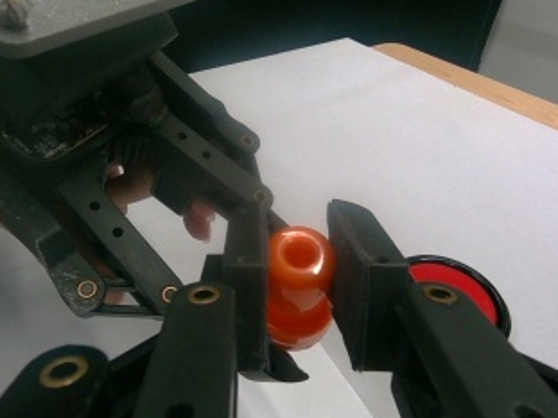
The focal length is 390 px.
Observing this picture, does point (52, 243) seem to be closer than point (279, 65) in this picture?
Yes

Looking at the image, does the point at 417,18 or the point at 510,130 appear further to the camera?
the point at 417,18

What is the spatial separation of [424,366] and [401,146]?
1.061ft

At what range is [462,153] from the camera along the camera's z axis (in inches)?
13.94

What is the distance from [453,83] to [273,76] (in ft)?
0.75

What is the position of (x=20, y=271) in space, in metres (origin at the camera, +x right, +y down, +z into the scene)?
(-0.170, 0.041, 0.248)

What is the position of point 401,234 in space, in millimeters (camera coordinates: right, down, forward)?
(85, 18, 278)

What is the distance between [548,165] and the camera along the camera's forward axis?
34.0cm

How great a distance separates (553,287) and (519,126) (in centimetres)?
20.7

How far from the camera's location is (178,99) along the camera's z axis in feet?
0.45

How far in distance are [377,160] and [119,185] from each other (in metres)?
0.24

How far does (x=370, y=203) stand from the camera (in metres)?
0.30

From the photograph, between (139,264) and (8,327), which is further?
(8,327)

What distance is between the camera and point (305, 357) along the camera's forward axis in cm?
20.7

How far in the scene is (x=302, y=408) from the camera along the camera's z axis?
0.19 m

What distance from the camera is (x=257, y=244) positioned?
0.08 metres

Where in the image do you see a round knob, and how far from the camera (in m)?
(296,259), 0.090 m

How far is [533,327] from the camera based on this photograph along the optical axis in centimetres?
22.1
